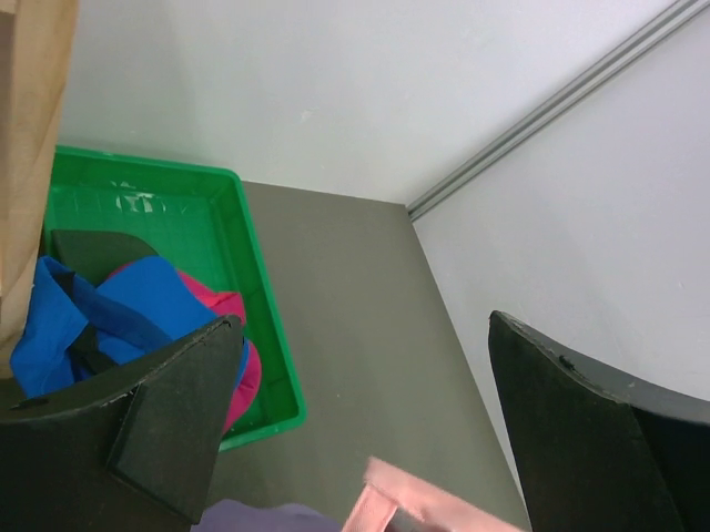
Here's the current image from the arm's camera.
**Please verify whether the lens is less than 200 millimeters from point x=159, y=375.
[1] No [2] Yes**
[2] Yes

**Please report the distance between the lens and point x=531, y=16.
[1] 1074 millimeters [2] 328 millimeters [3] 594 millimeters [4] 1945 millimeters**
[3] 594 millimeters

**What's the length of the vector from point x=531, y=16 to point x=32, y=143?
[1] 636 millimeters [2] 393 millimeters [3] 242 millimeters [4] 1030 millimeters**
[1] 636 millimeters

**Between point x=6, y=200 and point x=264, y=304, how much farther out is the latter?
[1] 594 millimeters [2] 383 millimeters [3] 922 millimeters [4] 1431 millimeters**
[2] 383 millimeters

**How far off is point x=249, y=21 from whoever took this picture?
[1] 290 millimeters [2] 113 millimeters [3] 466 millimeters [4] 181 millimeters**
[3] 466 millimeters

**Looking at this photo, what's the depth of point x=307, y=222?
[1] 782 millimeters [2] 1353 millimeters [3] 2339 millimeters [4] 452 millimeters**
[1] 782 millimeters

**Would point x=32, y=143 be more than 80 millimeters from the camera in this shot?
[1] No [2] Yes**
[2] Yes

